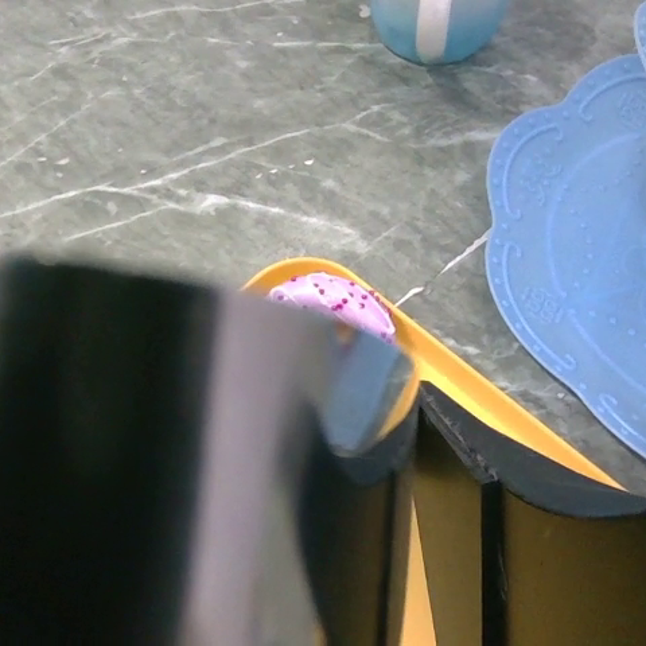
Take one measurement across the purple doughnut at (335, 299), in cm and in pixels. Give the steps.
Real size ≈ 5.0 cm
Edges: (287, 280), (392, 319)
Size in pixels = √((392 − 287)² + (319 − 280)²) = 112 px
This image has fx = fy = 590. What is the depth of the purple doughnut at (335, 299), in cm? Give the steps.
Depth = focal length × real size / size in pixels = 590 × 5.0 / 112 = 26.3 cm
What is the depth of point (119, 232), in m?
0.318
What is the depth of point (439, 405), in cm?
11.1
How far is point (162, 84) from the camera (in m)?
0.368
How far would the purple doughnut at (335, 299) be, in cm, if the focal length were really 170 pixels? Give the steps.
Depth = focal length × real size / size in pixels = 170 × 5.0 / 112 = 7.6 cm
